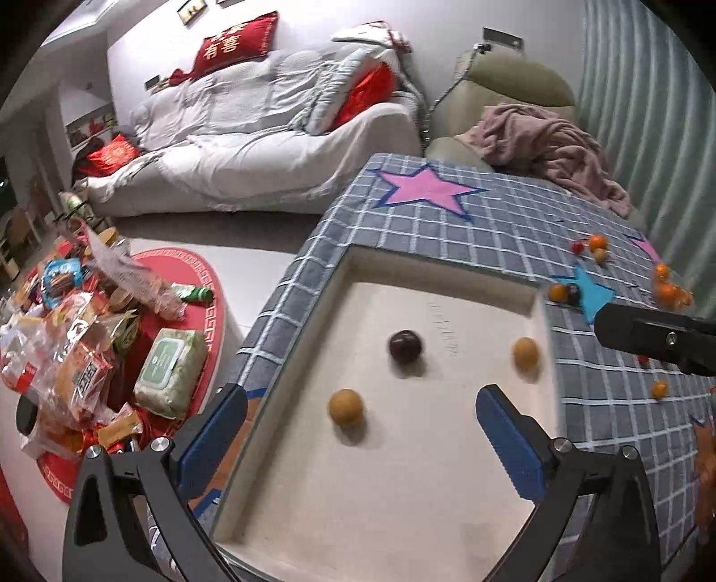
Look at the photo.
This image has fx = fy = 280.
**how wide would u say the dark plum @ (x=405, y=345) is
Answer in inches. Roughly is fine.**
1 inch

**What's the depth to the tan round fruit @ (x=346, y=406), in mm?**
175 millimetres

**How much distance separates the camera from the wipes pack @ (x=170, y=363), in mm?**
364 millimetres

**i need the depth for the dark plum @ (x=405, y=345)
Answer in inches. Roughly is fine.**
8 inches

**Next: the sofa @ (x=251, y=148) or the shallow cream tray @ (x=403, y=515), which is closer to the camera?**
the shallow cream tray

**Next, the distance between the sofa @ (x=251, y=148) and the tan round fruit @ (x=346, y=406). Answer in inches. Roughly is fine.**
47 inches

